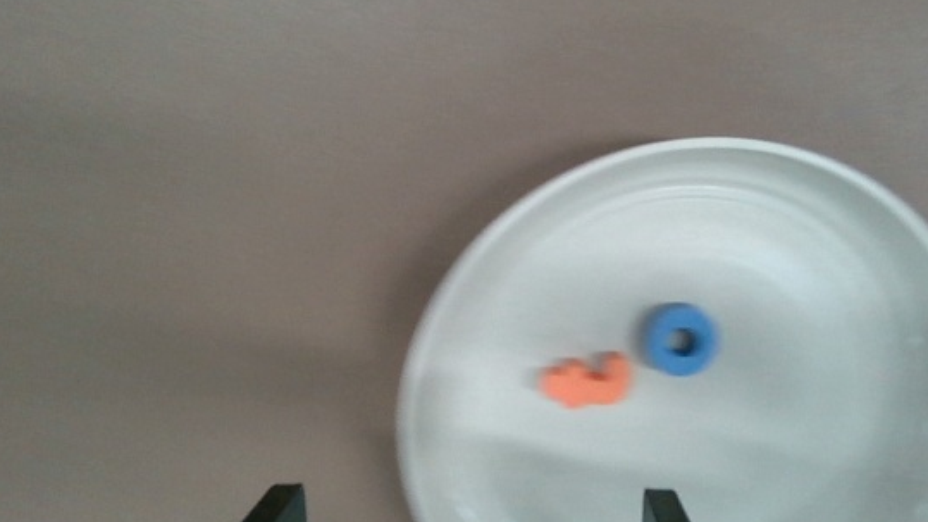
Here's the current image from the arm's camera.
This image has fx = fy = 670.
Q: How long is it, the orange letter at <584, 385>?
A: About 3.3 centimeters.
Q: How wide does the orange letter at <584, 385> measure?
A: About 1.7 centimeters.
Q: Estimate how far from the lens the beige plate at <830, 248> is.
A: About 22.6 centimeters.
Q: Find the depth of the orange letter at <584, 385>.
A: About 23.7 centimeters.
